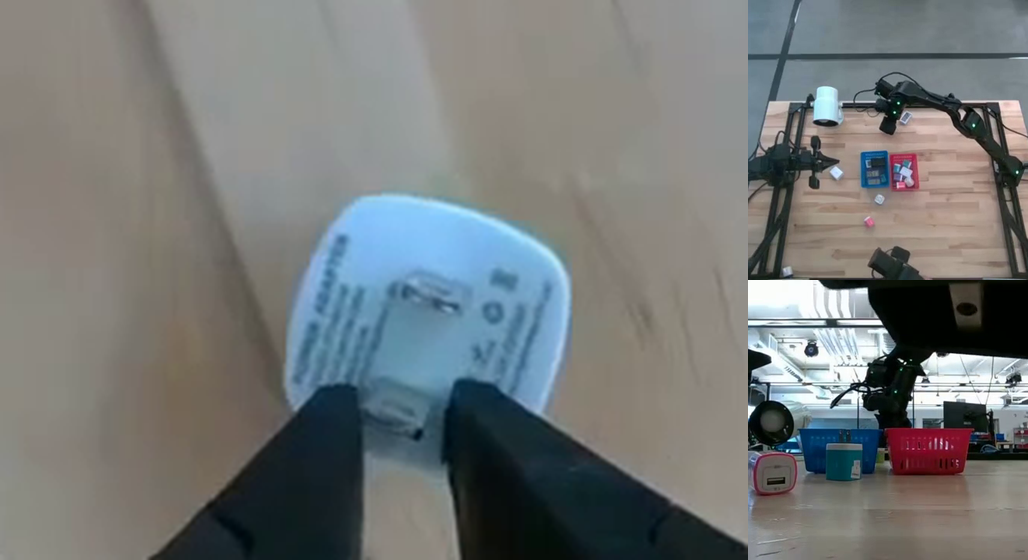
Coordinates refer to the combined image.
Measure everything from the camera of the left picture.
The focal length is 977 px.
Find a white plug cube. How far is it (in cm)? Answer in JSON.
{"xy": [430, 302], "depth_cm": 10.9}
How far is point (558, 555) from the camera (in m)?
0.072
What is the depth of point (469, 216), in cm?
10.8
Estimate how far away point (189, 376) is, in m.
0.151
